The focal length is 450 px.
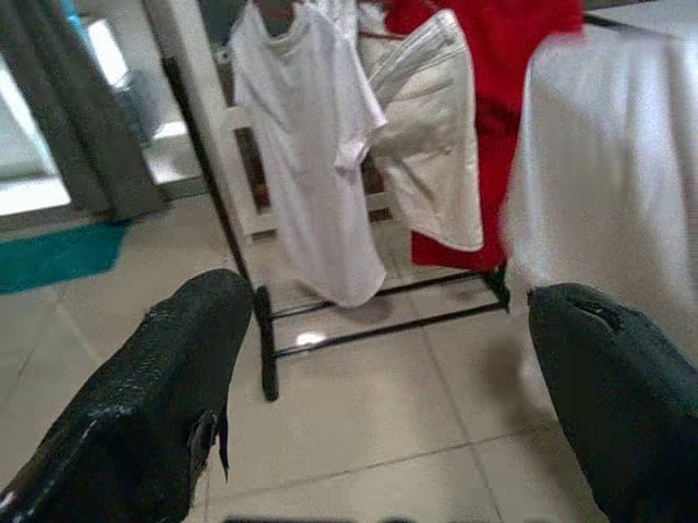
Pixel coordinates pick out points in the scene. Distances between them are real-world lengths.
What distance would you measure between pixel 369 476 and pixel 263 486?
0.213m

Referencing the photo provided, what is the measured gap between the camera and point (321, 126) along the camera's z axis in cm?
73.9

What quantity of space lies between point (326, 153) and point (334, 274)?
300 millimetres

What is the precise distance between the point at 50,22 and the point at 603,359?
158.7cm

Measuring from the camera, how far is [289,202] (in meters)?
0.945

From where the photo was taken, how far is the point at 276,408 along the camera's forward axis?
3.286ft

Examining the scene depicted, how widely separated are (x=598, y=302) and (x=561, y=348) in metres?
0.012

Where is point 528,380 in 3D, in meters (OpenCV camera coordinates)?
(0.398, 0.272, 0.982)

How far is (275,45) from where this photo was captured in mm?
701

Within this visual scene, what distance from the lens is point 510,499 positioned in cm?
81.2

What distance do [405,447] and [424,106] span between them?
66.0cm

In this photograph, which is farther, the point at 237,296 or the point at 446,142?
the point at 446,142

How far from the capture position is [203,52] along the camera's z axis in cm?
107.8

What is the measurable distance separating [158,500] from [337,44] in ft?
2.208

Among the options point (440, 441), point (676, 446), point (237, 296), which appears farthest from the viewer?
point (440, 441)

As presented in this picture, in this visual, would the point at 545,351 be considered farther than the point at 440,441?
No

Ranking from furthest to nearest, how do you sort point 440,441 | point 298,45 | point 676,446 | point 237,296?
point 440,441 > point 298,45 > point 237,296 > point 676,446

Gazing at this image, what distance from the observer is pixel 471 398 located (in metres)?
0.963

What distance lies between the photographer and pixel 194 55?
3.533ft

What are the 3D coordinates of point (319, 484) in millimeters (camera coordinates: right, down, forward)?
(-62, 445, 866)

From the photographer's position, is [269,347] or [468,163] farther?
[269,347]

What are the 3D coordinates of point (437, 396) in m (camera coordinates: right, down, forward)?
(0.192, 0.302, 0.972)

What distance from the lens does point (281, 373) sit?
107.1 centimetres
